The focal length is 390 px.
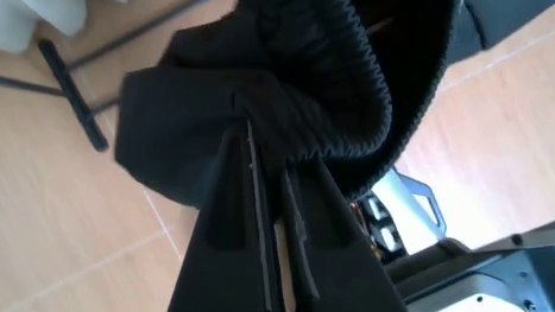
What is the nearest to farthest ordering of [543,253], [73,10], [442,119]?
[543,253]
[73,10]
[442,119]

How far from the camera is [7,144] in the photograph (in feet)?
3.94

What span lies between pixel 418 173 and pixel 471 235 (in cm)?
28.3

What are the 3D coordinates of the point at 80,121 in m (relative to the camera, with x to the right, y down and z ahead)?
(-0.646, -0.112, 1.202)

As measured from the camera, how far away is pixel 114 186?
4.096ft

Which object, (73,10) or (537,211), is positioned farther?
(537,211)

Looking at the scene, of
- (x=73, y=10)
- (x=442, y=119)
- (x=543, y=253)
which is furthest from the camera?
(x=442, y=119)

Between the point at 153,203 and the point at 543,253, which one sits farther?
the point at 153,203

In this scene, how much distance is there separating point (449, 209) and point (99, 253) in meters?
1.20

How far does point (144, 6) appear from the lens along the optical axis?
4.045 feet

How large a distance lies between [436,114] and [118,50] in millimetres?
1095

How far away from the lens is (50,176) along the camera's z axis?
1221 millimetres

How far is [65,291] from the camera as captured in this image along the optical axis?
1224 millimetres

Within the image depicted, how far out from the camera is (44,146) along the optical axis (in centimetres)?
121.6

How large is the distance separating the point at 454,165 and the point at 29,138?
144.4 cm

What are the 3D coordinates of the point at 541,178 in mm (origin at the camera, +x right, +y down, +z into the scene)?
(896, 77, 1428)

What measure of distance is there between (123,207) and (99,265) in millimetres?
210

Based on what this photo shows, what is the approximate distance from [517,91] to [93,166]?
146.2 cm

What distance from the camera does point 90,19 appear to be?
3.982 feet

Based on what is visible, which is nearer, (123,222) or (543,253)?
(543,253)

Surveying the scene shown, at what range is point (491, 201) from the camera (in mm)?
1411

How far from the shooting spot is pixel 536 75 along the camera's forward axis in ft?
4.64

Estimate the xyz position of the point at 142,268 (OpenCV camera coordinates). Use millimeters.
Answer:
(-454, 379, 1258)
